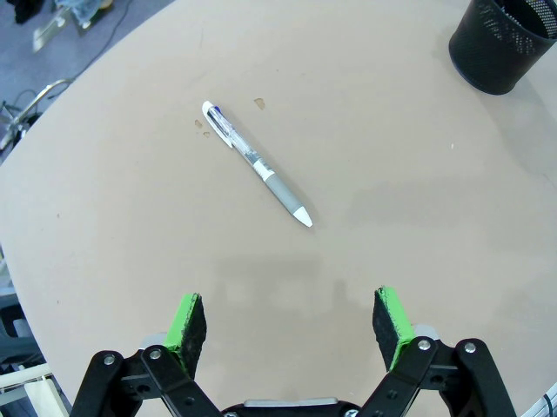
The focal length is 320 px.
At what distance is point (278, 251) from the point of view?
0.796 ft

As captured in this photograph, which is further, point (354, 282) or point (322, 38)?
point (322, 38)

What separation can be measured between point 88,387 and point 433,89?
304mm

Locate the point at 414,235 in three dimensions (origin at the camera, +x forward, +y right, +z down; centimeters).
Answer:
(22.9, 10.6, 1.8)

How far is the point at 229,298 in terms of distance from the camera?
0.243m

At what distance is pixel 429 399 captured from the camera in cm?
20.8

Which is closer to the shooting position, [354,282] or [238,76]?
[354,282]

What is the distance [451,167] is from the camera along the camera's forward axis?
231mm

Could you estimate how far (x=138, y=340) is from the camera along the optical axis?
25.0 centimetres

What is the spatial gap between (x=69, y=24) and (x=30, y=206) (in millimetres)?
1863

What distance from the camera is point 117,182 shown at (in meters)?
0.272

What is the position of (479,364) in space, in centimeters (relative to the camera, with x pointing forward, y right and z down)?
(7.5, 6.2, 4.7)

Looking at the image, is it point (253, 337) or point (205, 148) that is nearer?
point (253, 337)

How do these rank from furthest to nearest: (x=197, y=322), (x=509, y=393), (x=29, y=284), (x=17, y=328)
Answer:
(x=17, y=328) > (x=29, y=284) > (x=509, y=393) > (x=197, y=322)

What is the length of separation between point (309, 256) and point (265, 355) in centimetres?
8.7

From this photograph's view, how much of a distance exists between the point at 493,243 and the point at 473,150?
8.0 cm

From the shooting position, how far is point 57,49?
1.356m

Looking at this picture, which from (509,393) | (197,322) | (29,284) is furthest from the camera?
(29,284)

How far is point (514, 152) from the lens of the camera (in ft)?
0.730

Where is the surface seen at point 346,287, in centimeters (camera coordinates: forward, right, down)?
(23.1, 5.2, 5.6)

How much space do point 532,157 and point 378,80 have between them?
162 mm

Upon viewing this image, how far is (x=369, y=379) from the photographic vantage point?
0.219 metres

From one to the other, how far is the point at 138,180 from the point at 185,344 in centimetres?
20.5
